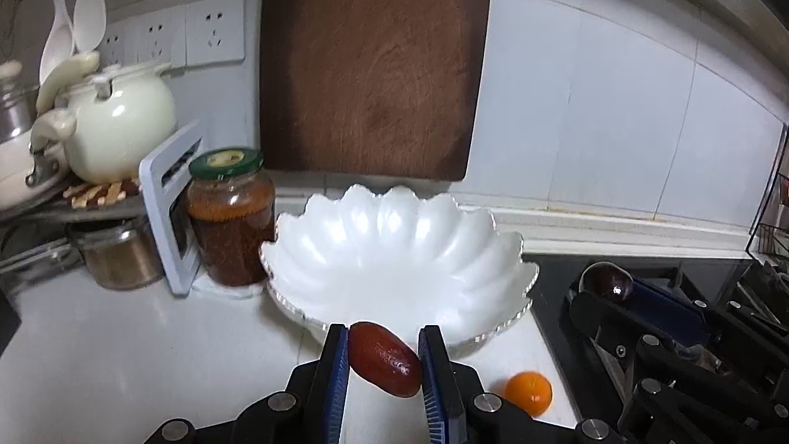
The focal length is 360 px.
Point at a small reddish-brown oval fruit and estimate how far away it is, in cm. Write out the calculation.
Position in the image: (379, 356)
Edge pixels: (370, 382), (396, 337)
Size in pixels = sqrt((396 - 370)^2 + (382 - 337)^2) = 52 px
Physical size: about 1.7 cm
Distance = focal length * physical size / size in pixels = 360 * 1.7 / 52 = 11.8 cm
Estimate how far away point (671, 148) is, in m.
0.460
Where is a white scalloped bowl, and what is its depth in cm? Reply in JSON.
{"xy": [402, 261], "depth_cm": 45.0}
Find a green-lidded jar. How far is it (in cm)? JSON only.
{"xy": [230, 191], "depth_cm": 33.8}
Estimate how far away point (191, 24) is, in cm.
35.5
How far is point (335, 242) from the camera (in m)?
0.447
